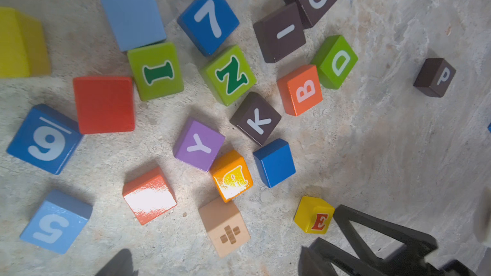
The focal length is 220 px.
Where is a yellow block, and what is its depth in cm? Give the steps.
Location: (315, 211)
Opposite edges: (297, 209), (329, 221)
Span in pixels = √((329 - 297)² + (221 - 209)²) = 34 px
Real span ≈ 3.4 cm
Distance from the camera = focal length · real span / span in pixels = 220 · 3.4 / 34 = 22.0 cm
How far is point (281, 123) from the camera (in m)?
0.192
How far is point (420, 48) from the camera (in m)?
0.221
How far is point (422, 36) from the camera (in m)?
0.218
